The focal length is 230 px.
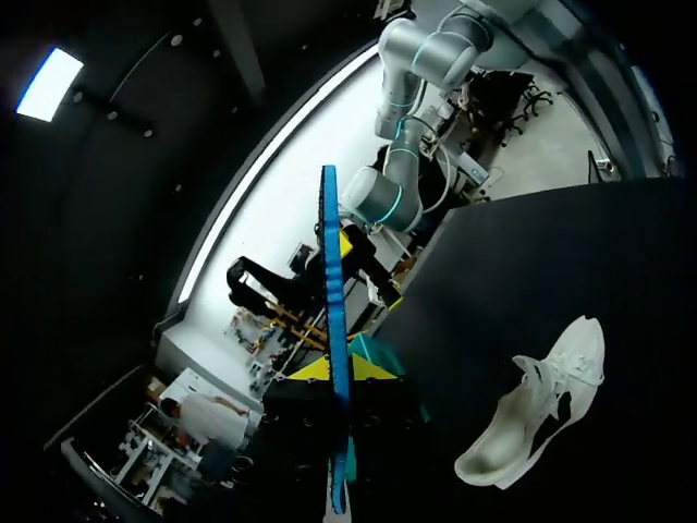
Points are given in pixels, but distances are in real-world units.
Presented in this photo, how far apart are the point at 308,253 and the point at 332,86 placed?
2.556 metres

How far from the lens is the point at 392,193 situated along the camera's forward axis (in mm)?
462

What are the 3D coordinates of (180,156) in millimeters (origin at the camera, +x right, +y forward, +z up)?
(-2076, 2075, 1384)

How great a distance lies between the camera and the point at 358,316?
327.0 centimetres

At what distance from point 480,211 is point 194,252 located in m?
3.207

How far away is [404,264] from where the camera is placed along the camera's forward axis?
116.00 inches

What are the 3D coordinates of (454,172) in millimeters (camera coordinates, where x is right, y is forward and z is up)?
(1201, 2199, 1045)

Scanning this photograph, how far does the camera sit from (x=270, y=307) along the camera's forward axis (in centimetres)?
239.6

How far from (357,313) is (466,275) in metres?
2.730

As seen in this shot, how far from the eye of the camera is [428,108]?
9.875 ft

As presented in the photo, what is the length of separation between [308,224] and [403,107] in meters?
2.723

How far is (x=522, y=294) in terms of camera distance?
1.256 feet

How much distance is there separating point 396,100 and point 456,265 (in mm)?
538

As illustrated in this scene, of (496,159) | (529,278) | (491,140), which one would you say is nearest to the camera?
(529,278)

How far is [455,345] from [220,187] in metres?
3.189

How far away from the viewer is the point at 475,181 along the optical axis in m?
2.530

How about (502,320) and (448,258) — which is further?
(448,258)

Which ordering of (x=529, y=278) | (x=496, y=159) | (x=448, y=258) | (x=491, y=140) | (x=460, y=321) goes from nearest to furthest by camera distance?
(x=529, y=278)
(x=460, y=321)
(x=448, y=258)
(x=496, y=159)
(x=491, y=140)

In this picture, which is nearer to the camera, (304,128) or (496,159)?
(496,159)

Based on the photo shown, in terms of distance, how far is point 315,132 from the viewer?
299.1cm

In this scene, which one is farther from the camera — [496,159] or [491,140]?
[491,140]

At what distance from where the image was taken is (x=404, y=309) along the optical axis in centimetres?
86.0

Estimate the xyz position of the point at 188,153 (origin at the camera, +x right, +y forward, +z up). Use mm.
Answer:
(-2034, 2192, 1473)
